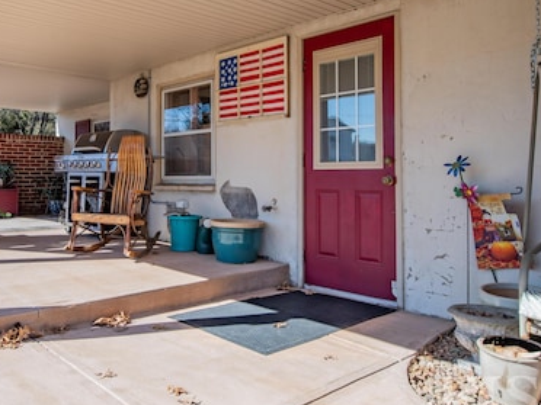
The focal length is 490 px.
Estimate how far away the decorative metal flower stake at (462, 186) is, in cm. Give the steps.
Edge pixels: (456, 156), (473, 203)
Actual span ~ 35.9 cm
Apparent span = sqrt((473 - 456)**2 + (203 - 156)**2) = 50 px
Distance = focal length * actual span / apparent span = 490 * 35.9 / 50 = 351.8 cm
